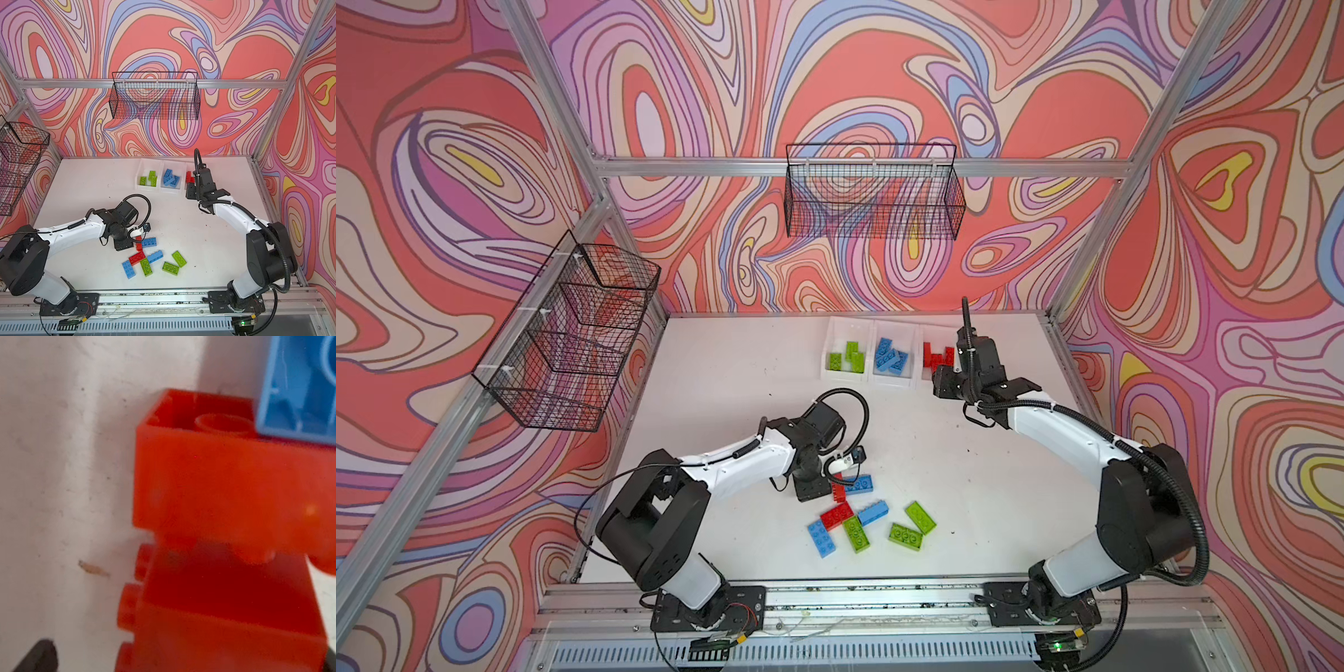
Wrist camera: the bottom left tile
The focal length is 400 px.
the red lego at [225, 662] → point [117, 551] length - 0.046 m
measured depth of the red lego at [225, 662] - 0.084 m
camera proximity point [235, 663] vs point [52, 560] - point [235, 663]
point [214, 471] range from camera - 0.070 m
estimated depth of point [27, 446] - 0.109 m
